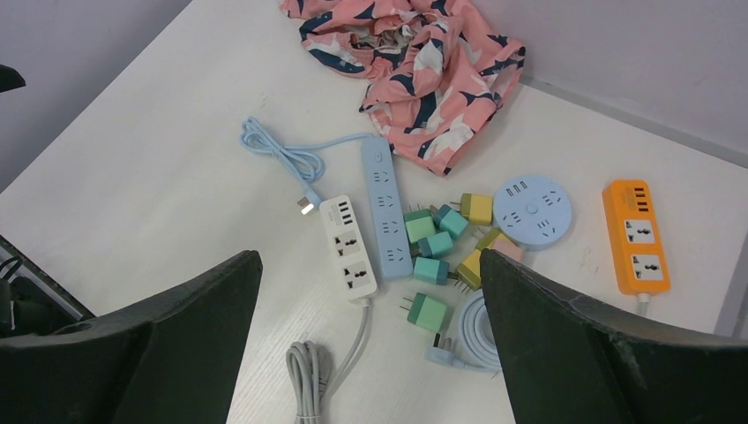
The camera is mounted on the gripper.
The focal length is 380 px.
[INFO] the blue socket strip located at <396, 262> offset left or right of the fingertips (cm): right: 4
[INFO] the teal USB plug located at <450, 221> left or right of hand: right
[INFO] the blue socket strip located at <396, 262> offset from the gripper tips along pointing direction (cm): 20
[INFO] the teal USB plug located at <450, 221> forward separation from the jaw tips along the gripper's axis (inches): 10
